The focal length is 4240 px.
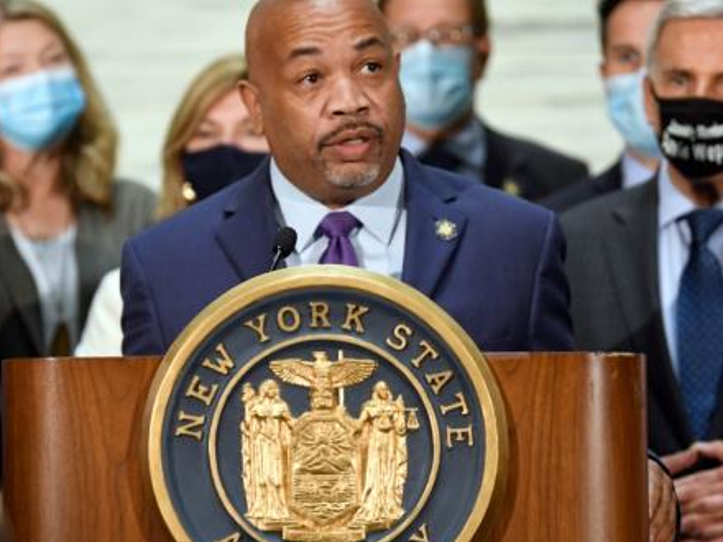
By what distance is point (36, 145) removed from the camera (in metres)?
10.2

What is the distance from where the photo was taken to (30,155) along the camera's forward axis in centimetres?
1026

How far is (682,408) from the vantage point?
802 cm

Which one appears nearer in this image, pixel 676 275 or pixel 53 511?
pixel 53 511

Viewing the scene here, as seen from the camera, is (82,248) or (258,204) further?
(82,248)

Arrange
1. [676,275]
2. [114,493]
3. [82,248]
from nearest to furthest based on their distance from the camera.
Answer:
[114,493] → [676,275] → [82,248]

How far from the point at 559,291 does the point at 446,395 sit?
3.98 ft

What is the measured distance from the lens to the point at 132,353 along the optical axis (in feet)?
19.0

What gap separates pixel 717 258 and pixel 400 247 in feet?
8.30

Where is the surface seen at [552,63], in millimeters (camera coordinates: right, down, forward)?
(583, -634, 12922)

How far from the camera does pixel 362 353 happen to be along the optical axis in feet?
15.7

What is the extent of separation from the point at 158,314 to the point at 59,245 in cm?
425

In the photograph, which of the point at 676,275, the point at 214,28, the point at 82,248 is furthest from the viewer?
the point at 214,28

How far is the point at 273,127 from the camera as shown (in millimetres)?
5812

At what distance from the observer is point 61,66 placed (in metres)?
10.3

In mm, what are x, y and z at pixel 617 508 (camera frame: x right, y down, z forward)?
(292, 272, 4849)

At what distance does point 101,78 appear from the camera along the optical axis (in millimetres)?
12981

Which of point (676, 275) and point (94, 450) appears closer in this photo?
point (94, 450)

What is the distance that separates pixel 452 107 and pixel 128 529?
5.75 m

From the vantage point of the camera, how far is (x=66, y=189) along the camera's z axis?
1028cm

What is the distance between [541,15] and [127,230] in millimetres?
3088

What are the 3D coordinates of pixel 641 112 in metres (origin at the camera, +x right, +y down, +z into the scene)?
(0.67, -0.38, 10.16)

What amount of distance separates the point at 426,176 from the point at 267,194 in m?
0.24
